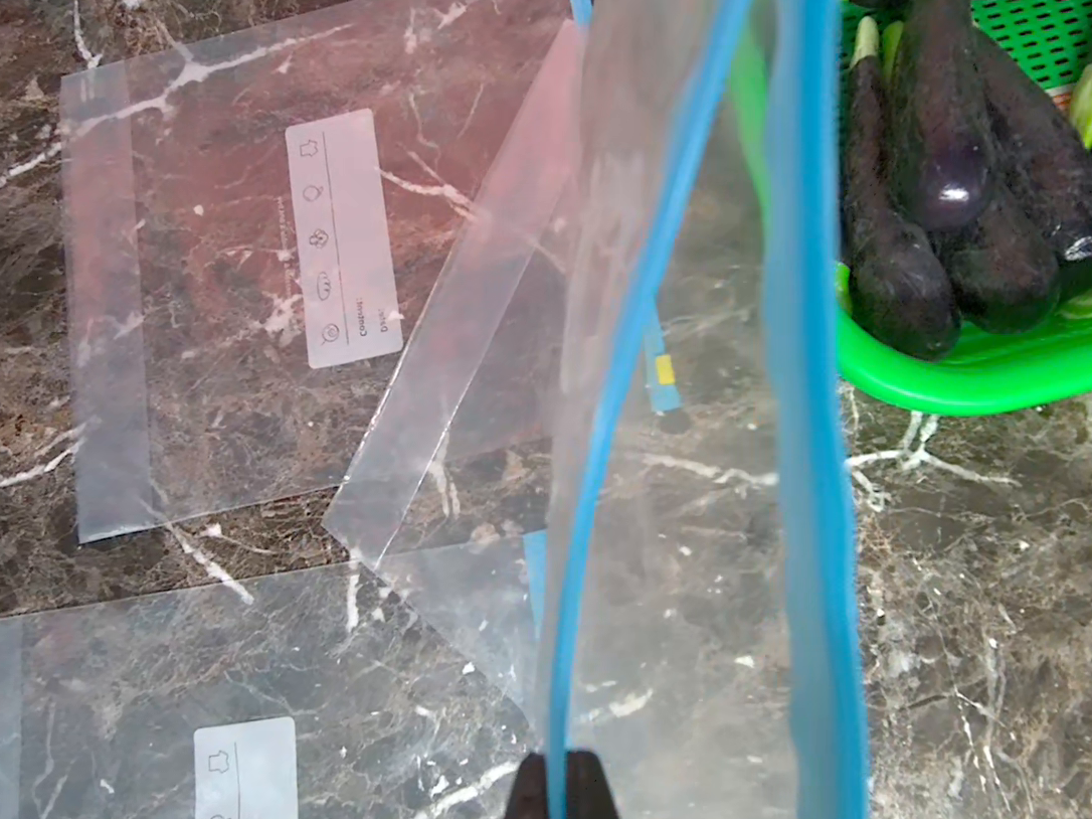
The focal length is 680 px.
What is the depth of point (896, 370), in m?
0.246
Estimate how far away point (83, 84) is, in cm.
41.4
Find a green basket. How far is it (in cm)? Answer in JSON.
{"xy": [990, 379], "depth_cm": 24.1}
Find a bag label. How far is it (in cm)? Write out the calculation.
Pixel: (353, 325)
Endpoints: (324, 118), (357, 360)
Apparent size = √((357 − 324)² + (360 − 118)²) = 244 px
Real size ≈ 13.9 cm
Depth = focal length × real size ÷ apparent size = 680 × 13.9 ÷ 244 = 38.7 cm
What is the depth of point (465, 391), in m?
0.358
